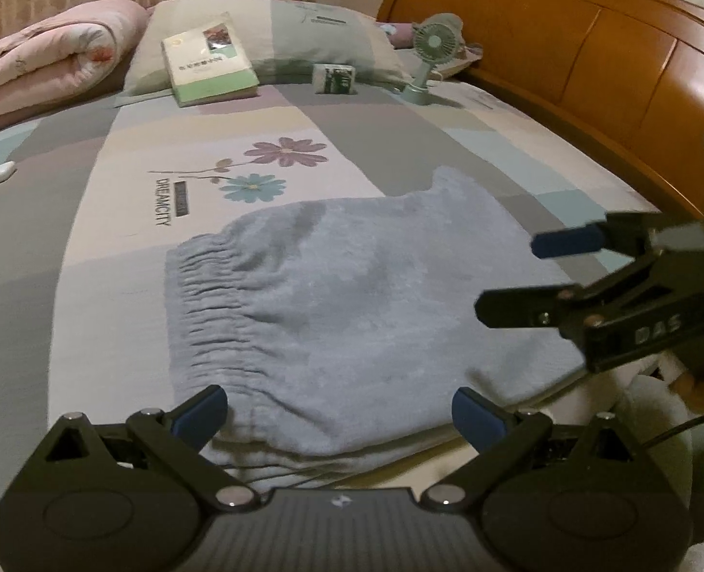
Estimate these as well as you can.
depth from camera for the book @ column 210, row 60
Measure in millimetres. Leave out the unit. 614
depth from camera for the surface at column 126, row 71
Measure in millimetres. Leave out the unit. 680
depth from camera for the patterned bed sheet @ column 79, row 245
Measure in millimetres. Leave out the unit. 279
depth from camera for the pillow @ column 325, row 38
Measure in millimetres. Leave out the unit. 713
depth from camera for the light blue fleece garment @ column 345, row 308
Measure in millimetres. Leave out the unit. 230
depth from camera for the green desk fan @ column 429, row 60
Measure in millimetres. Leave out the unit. 686
